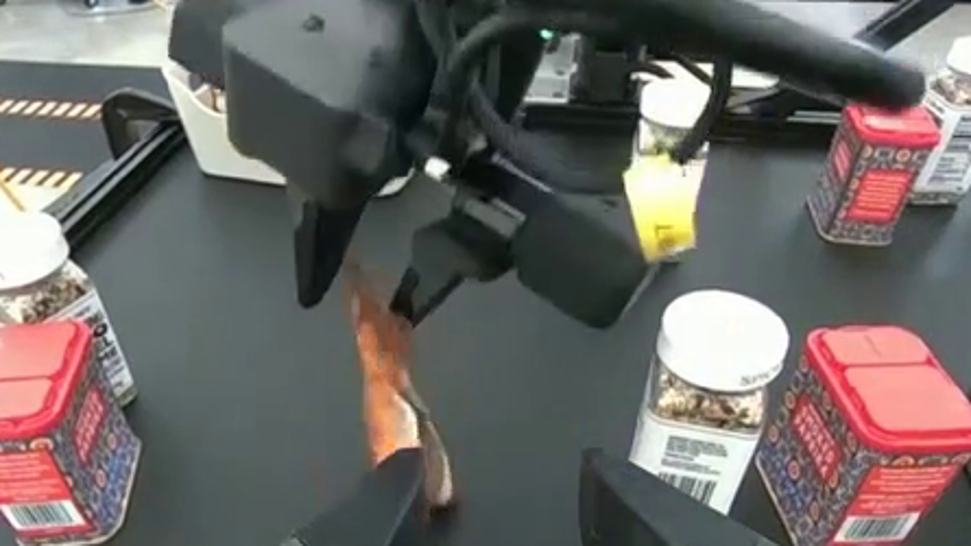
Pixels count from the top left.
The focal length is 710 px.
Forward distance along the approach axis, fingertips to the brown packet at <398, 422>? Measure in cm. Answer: 15.8 centimeters from the fingertips.
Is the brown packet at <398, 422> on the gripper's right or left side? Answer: Pretty sure it's left.
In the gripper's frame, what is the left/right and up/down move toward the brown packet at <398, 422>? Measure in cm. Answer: Move 2.5 centimeters to the left and 6.0 centimeters down.
